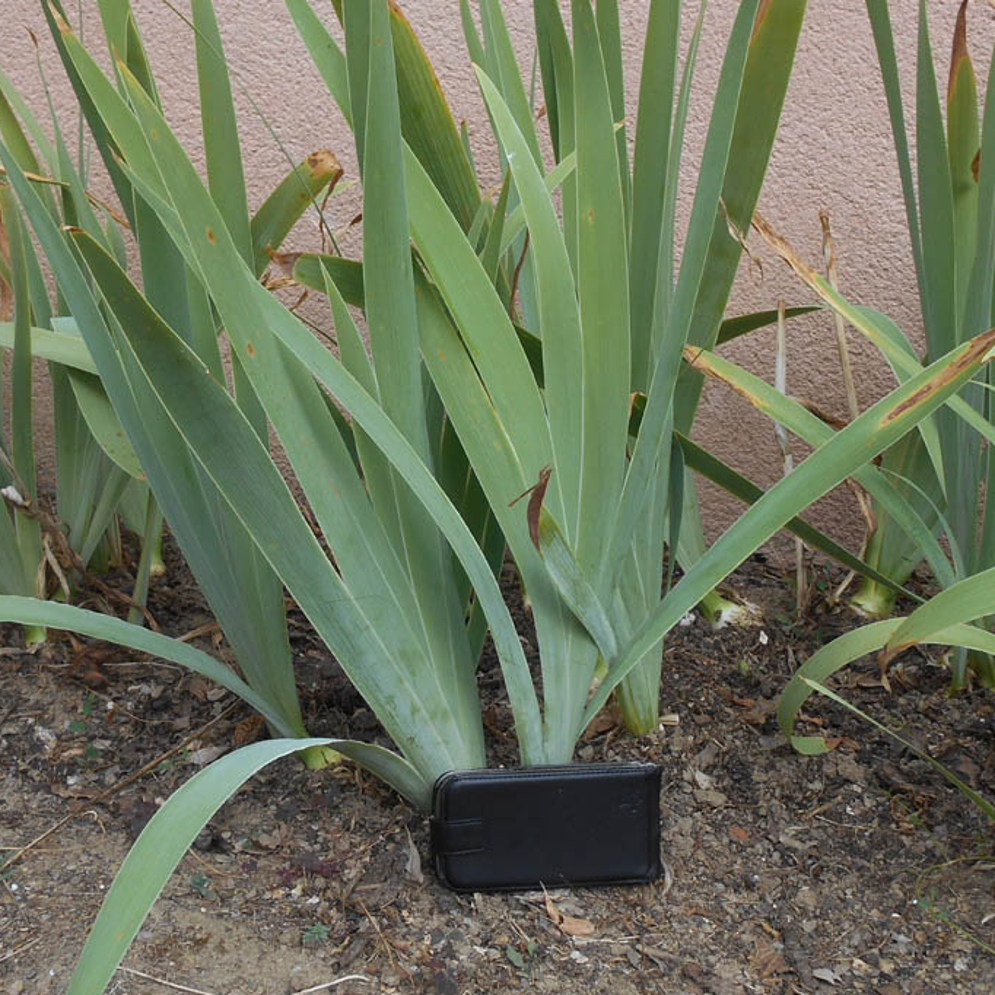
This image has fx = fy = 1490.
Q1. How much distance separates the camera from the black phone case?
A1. 0.850 m

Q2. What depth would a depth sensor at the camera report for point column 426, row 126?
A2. 0.858 m

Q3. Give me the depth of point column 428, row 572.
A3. 0.850 m

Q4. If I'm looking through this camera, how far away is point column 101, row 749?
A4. 0.995 m

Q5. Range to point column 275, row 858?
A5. 0.895 m

